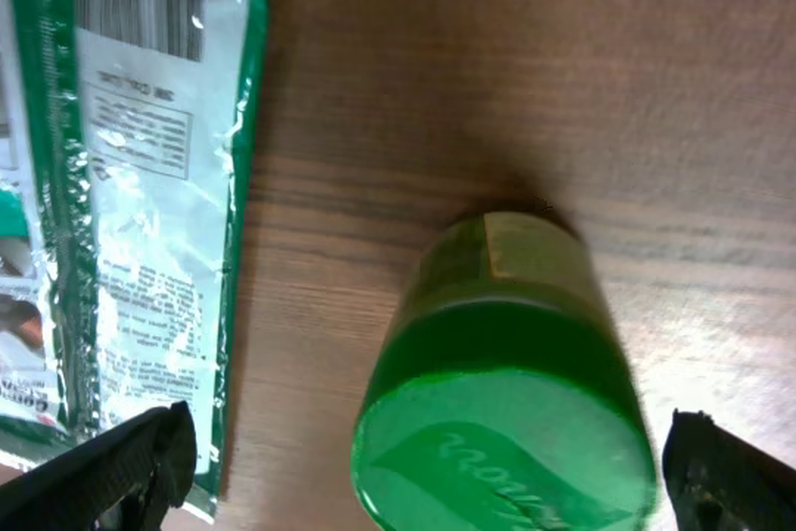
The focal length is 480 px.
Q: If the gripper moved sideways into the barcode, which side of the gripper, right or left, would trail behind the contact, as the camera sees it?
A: right
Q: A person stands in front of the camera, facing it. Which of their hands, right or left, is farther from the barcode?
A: left
